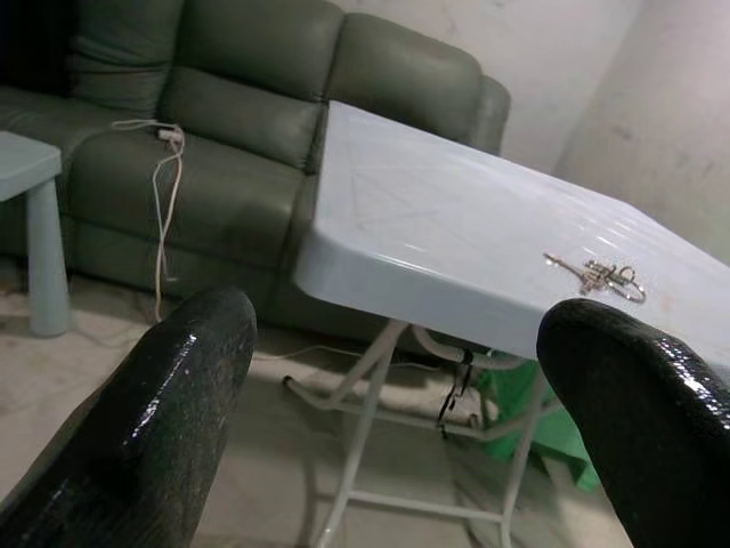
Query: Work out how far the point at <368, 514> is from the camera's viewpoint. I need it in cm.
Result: approximately 90.3 cm
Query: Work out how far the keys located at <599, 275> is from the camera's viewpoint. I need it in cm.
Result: approximately 42.4 cm
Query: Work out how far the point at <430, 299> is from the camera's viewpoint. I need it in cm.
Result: approximately 29.8 cm
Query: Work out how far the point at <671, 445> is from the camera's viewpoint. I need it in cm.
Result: approximately 6.5 cm
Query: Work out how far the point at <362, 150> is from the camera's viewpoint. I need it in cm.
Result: approximately 56.3 cm
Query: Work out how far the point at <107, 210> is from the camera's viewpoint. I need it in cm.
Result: approximately 101.7 cm
